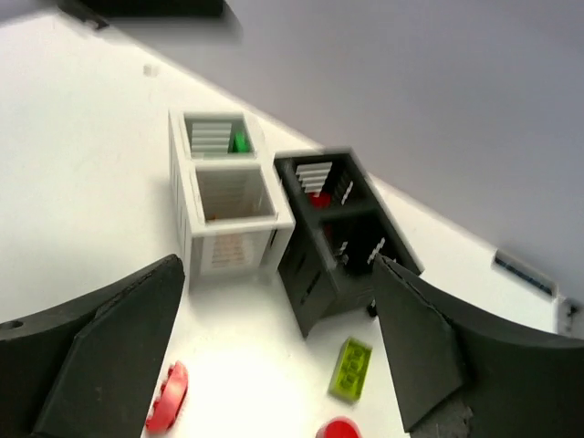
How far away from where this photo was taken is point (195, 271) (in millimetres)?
410

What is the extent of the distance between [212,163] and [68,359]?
0.336m

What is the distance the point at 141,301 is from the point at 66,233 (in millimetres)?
411

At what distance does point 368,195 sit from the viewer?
42.5 centimetres

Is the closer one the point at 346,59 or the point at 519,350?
the point at 519,350

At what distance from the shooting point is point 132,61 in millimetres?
690

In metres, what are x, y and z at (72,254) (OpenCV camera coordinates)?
(-0.268, 0.036, 0.432)

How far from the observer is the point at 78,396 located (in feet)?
0.261

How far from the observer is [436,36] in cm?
46.5

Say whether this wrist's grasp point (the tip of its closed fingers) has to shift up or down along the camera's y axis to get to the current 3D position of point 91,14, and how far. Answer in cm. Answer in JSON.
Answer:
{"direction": "up", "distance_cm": 12.5}

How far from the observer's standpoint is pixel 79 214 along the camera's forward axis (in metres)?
0.466

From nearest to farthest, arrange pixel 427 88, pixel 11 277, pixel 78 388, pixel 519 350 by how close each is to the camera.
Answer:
pixel 519 350, pixel 78 388, pixel 11 277, pixel 427 88

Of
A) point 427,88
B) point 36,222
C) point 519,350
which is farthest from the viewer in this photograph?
point 427,88

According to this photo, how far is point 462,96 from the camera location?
495mm

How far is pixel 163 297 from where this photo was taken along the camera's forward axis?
0.426 ft

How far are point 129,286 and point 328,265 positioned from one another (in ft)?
0.858

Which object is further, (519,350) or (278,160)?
(278,160)

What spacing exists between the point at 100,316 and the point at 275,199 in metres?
0.304

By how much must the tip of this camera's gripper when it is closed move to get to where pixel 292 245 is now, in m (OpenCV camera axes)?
(0.006, 0.008, 0.270)

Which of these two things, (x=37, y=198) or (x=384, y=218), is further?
(x=37, y=198)

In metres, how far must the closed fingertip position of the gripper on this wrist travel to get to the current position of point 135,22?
0.157

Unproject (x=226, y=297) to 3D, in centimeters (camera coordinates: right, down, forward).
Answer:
(-8.2, 9.1, 44.7)

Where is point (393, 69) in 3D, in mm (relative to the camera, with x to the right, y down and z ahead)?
(148, -226, 519)

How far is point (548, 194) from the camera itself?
518mm

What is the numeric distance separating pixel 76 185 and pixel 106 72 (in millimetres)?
281

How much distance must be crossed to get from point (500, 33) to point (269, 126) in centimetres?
38.2

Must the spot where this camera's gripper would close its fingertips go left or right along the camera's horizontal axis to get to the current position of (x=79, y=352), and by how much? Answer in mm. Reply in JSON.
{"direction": "left", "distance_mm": 41}
